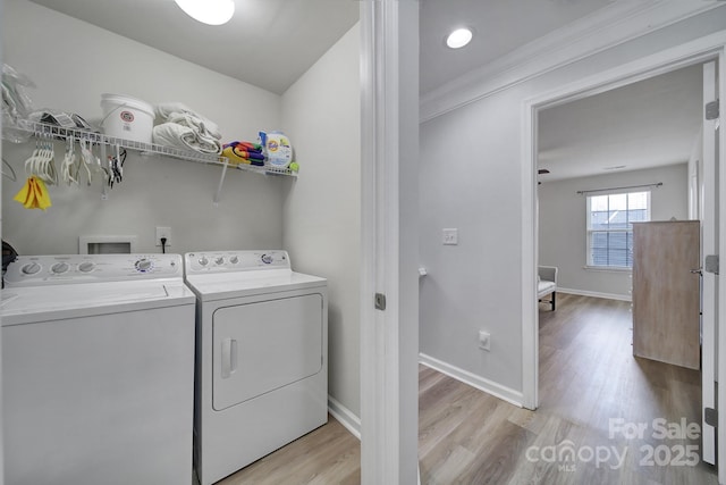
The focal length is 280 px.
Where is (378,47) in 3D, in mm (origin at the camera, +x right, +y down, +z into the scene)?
(56, -716, 1038)

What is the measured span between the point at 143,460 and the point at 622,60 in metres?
2.91

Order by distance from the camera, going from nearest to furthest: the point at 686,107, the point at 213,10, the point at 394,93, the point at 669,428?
the point at 394,93, the point at 213,10, the point at 669,428, the point at 686,107

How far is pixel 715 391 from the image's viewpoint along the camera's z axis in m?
1.34

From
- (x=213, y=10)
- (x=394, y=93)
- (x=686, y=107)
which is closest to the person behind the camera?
(x=394, y=93)

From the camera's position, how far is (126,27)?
1588 millimetres

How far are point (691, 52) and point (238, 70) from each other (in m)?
2.49

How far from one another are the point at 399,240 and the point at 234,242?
58.0 inches

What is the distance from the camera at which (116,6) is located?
4.75 ft

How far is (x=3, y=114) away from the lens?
1.18 metres

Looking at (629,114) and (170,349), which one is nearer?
(170,349)

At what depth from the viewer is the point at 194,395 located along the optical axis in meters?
1.33

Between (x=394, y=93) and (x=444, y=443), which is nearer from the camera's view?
(x=394, y=93)

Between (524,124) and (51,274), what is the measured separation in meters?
2.66

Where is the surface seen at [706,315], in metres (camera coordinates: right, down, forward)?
(1.65, 0.35, 1.36)

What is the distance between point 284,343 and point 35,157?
142cm

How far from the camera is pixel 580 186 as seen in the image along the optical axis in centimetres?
543

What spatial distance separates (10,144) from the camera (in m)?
1.39

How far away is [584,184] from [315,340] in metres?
6.09

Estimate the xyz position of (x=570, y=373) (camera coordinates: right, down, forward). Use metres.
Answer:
(1.68, 1.06, 2.29)

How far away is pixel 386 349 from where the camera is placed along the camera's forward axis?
1042 mm

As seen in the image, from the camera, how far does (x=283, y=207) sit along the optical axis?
2242mm

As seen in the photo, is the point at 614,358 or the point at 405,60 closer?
the point at 405,60
